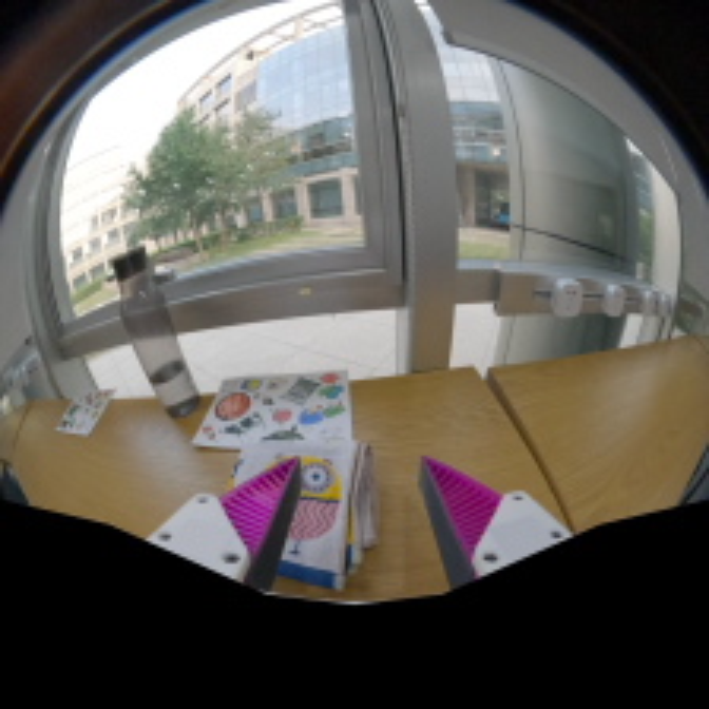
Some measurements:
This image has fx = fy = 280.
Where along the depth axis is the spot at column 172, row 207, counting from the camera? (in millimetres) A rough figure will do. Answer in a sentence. The spot at column 172, row 207 lies at roughly 407mm from the camera.
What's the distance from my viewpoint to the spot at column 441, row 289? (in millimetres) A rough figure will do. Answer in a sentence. In camera coordinates, the spot at column 441, row 289 has a depth of 401mm.
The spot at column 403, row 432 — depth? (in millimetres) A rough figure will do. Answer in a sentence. The picture puts the spot at column 403, row 432 at a depth of 357mm.
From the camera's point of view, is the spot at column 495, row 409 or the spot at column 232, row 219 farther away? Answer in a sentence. In terms of distance to the camera, between the spot at column 232, row 219 and the spot at column 495, row 409 the larger belongs to the spot at column 232, row 219.
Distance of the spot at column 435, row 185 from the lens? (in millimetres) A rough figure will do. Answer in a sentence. The camera is separated from the spot at column 435, row 185 by 323mm.
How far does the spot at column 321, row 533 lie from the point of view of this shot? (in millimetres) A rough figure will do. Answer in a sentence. The depth of the spot at column 321, row 533 is 210mm.
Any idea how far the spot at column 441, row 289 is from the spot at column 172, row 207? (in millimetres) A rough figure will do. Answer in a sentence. Going straight from the spot at column 441, row 289 to the spot at column 172, row 207 covers 540mm.
